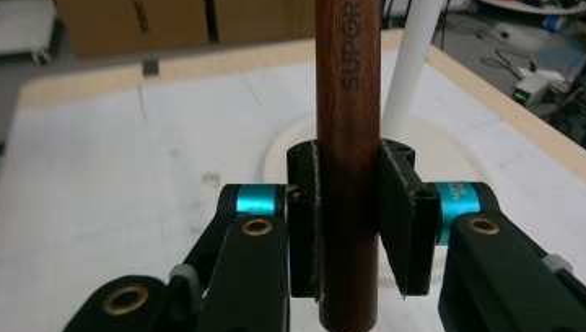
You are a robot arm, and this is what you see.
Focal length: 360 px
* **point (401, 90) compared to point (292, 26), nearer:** Point (401, 90)
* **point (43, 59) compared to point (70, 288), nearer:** Point (70, 288)
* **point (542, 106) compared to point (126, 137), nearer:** Point (126, 137)
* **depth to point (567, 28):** 2.4 metres
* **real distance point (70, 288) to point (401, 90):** 0.3 metres
